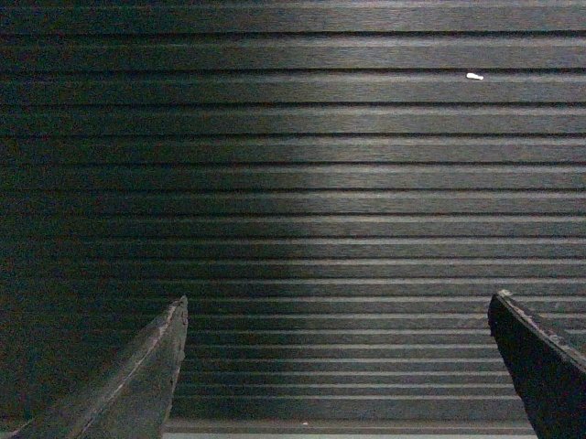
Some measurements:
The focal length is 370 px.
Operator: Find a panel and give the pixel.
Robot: (302, 183)
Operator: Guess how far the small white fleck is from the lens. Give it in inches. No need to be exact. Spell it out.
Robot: Ten inches
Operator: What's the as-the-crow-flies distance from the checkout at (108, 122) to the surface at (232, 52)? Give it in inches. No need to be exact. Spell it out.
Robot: No checkout in this image
